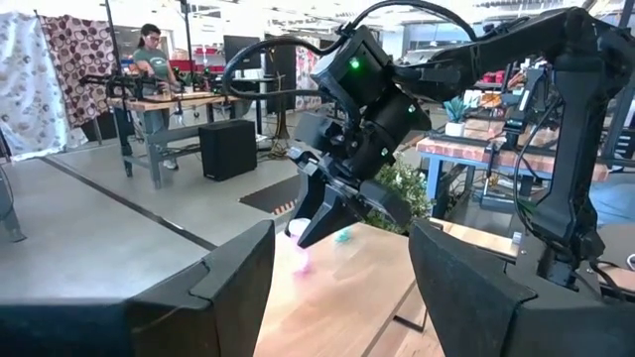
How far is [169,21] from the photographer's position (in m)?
4.399

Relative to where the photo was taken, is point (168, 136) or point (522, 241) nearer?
point (522, 241)

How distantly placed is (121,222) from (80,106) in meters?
1.881

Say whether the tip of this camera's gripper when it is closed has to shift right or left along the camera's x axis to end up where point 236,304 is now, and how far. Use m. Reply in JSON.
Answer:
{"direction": "left", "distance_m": 0.028}

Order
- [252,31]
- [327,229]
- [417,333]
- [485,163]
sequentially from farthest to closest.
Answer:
[252,31] > [485,163] > [417,333] > [327,229]

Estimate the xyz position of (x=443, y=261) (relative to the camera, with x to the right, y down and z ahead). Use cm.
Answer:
(3.2, 2.1, 8.4)

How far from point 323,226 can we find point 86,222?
9.235 feet

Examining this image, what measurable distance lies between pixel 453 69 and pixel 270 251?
0.297m

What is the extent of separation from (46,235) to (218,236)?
4.046ft

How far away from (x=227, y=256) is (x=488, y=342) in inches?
2.38

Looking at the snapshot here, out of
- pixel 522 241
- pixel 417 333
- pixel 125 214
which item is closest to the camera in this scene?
pixel 417 333

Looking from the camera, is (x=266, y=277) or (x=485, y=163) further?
(x=485, y=163)

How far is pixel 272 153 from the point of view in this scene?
4.300m

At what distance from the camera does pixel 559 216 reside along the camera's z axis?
20.94 inches

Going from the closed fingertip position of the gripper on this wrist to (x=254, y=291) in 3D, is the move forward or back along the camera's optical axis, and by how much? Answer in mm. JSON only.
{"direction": "back", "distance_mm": 28}

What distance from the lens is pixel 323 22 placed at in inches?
208.25

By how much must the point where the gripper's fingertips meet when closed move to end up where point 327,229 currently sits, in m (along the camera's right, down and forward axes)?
(-0.001, 0.034, 0.243)

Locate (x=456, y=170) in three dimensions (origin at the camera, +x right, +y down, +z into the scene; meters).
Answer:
(0.957, -0.077, 2.235)

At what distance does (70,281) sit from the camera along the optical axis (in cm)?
183.8

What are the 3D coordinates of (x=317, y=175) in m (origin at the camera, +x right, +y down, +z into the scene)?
(-0.002, -0.007, 0.360)

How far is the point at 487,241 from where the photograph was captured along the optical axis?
0.718 meters

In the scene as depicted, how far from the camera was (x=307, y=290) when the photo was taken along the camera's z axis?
347 mm

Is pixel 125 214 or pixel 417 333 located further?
pixel 125 214

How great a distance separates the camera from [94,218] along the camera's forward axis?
2.552 metres

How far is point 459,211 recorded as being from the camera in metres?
2.424

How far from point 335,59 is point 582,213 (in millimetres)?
488

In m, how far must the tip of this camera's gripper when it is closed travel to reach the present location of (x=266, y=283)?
0.032
